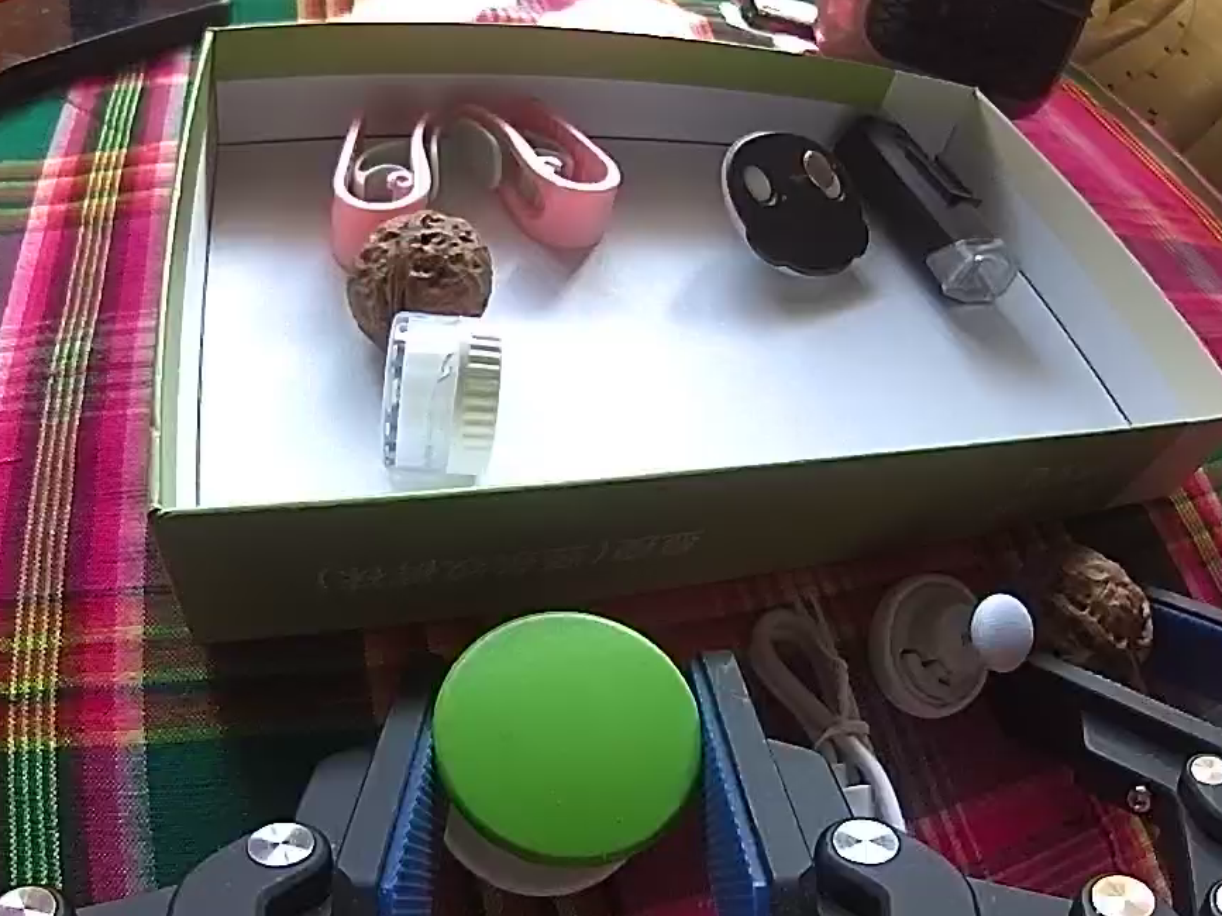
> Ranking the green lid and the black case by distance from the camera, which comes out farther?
The black case.
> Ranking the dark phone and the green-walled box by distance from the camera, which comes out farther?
The dark phone.
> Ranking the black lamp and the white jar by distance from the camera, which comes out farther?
The black lamp.
